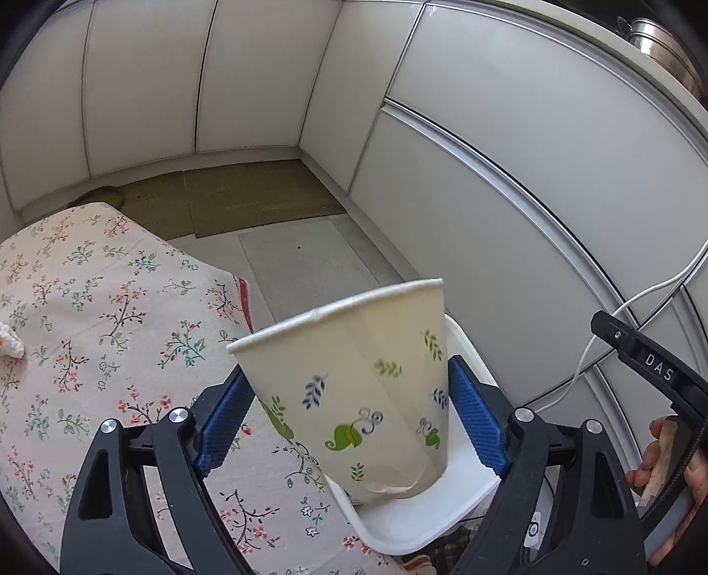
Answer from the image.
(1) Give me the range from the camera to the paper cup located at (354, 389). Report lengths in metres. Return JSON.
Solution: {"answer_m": 0.081}
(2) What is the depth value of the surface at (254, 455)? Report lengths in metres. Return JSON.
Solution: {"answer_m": 0.172}
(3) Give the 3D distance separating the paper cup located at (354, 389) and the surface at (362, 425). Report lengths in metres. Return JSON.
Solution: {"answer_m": 0.013}
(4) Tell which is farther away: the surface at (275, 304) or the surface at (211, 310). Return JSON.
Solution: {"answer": "surface at (275, 304)"}
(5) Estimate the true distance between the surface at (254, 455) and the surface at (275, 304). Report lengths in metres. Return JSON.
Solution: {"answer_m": 0.431}
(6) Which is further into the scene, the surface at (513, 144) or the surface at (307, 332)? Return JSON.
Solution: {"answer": "surface at (513, 144)"}
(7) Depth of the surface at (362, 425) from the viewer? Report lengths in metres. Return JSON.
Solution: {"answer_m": 0.081}
